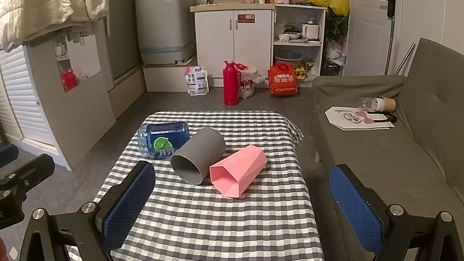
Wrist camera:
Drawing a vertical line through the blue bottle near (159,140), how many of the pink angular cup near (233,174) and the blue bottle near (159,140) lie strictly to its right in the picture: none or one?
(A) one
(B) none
A
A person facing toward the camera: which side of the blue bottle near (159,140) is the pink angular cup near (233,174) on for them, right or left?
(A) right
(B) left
B
